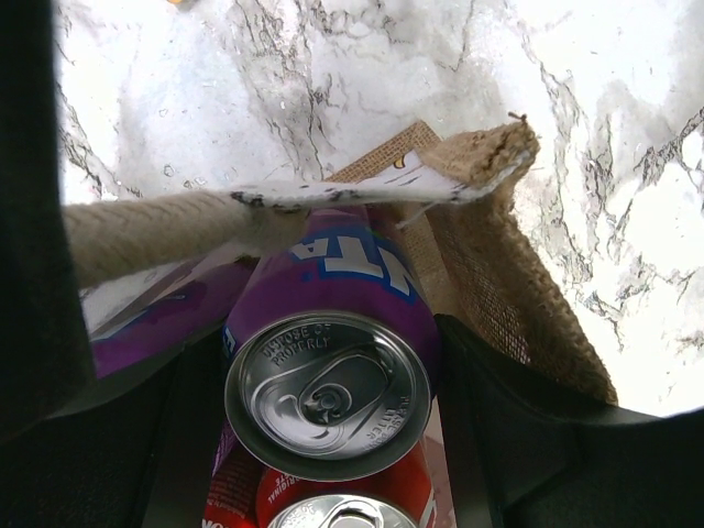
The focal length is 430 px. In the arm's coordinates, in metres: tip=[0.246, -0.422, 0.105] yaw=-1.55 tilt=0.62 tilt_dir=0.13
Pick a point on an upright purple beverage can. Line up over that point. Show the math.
Upright purple beverage can: pixel (331, 286)
Going straight down, the gripper lands at: (335, 323)
Gap right in the image ≈ 0.003 m
Gap up in the image ≈ 0.024 m
Image right, in the arm's axes = (cos(yaw), sin(yaw)) = (cos(-1.55), sin(-1.55)) = (0.021, -1.000)
Image up, in the arm's axes = (-sin(yaw), cos(yaw)) = (1.000, 0.021)
Move = gap right × image right + gap up × image up = 0.003 × (0.021, -1.000) + 0.024 × (1.000, 0.021) = (0.024, -0.002) m
Goal = tip + move = (0.246, -0.422) + (0.024, -0.002) = (0.270, -0.424) m
Length of the move = √(0.024² + (-0.002)²) = 0.024 m
Already lined up (within 0.02 m)? 0.024 ≥ 0.02, so no
